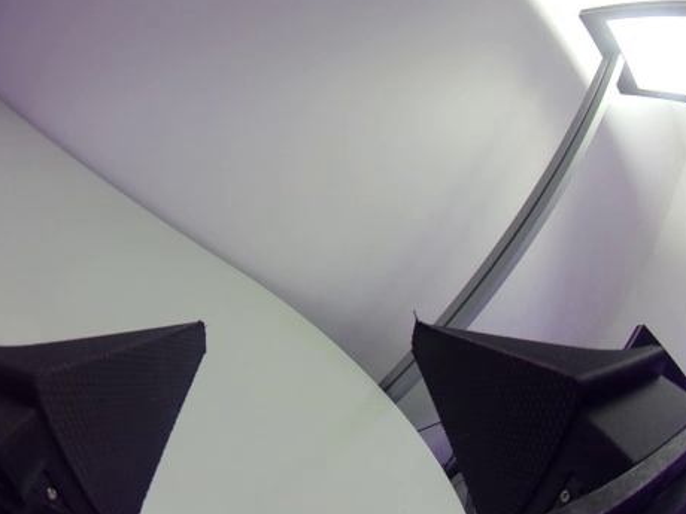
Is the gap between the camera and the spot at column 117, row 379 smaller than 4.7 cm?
no
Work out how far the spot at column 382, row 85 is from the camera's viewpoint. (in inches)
28.5
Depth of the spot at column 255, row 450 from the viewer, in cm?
34.0
